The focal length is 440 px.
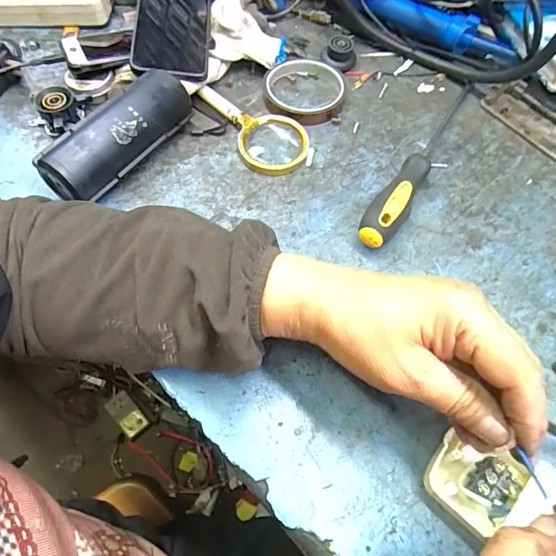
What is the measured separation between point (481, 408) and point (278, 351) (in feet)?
0.49

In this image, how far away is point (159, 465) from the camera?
1064mm

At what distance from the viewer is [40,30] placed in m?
0.53

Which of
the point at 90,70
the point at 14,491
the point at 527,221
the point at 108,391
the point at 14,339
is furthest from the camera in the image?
the point at 108,391

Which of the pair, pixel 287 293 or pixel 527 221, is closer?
pixel 287 293

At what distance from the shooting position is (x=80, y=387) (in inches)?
43.54

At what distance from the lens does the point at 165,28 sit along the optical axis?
1.27 m

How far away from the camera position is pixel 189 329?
0.28 metres

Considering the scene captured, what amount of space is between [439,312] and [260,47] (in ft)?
1.26

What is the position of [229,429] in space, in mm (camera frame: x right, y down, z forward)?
(-35, 107, 314)

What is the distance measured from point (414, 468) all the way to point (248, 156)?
0.31 metres

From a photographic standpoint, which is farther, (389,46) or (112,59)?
(389,46)

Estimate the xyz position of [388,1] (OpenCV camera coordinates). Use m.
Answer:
(0.124, -0.310, 0.496)

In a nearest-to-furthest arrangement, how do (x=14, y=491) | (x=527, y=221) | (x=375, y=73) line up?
1. (x=14, y=491)
2. (x=527, y=221)
3. (x=375, y=73)

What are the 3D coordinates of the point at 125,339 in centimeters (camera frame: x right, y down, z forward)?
(-10.2, 4.1, 29.2)

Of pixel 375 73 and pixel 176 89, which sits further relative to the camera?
pixel 375 73

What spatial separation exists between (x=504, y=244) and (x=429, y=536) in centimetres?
24.9

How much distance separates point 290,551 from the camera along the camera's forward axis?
40.4 cm

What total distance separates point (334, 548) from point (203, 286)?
0.18 metres

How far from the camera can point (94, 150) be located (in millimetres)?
377

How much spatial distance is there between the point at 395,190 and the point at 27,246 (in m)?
0.29

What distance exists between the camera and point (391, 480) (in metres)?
0.30

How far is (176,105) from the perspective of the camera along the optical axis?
16.71 inches
